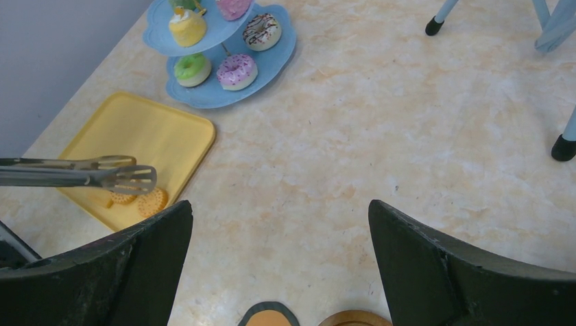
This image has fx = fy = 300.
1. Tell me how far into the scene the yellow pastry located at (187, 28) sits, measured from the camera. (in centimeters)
Approx. 43.5 centimeters.
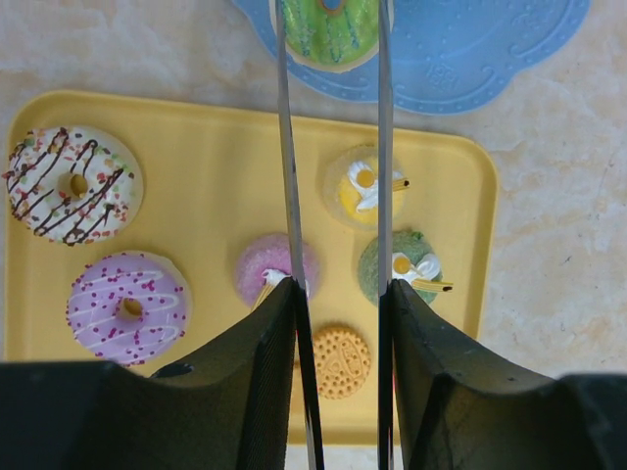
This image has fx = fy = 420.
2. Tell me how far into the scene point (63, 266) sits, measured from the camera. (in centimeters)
Approx. 27.9 centimeters.
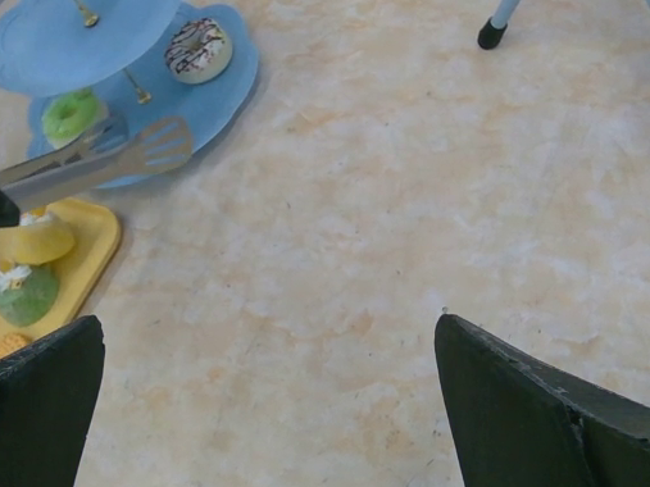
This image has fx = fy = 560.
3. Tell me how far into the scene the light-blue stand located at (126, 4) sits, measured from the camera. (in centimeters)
Approx. 48.0 centimeters.
